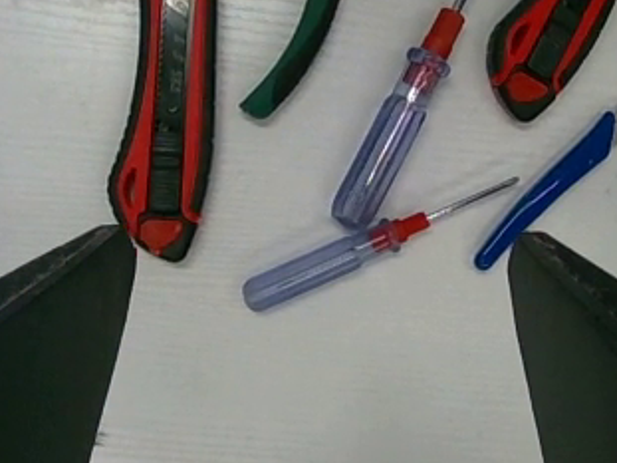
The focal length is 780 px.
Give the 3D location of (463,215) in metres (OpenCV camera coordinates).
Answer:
(0.069, -0.007, 0.341)

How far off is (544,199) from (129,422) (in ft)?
0.660

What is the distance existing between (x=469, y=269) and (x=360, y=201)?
2.37 inches

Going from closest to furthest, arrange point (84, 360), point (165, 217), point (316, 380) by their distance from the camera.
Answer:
1. point (84, 360)
2. point (165, 217)
3. point (316, 380)

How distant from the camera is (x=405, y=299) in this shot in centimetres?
34.2

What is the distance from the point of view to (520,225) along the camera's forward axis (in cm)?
33.6

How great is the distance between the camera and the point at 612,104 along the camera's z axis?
341 mm

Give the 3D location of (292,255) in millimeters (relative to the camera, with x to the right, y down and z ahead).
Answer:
(-6, 10, 338)

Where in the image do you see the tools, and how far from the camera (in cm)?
(169, 86), 31.6 cm

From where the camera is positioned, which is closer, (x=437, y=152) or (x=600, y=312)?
(x=600, y=312)

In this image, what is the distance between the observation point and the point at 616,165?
343 millimetres

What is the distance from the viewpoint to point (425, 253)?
34.1cm

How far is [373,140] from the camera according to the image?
32.7cm

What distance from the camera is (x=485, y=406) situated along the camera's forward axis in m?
0.347

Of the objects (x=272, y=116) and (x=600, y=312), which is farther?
(x=272, y=116)

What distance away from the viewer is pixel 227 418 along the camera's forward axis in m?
0.341

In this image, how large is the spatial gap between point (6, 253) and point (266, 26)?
5.70 inches

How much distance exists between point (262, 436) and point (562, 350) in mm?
244
